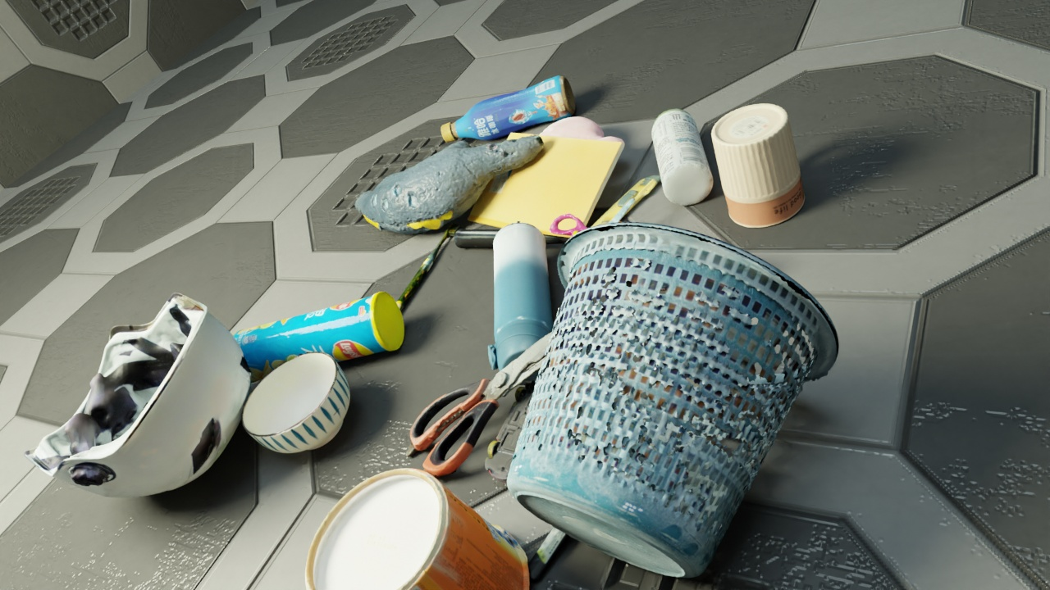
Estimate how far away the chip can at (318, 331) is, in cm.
91.5
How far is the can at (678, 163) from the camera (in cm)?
92.6
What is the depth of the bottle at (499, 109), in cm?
120.0
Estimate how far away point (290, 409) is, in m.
0.789
